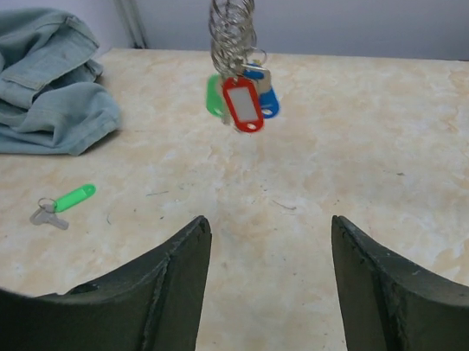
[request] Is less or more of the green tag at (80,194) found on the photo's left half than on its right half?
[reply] More.
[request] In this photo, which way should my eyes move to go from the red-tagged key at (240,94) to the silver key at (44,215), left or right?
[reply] Left.
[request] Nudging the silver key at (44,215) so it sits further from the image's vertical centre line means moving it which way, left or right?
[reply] Left.
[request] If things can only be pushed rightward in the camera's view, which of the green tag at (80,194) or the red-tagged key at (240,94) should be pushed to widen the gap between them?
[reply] The red-tagged key.
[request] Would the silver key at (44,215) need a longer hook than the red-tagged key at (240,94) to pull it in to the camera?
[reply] Yes.
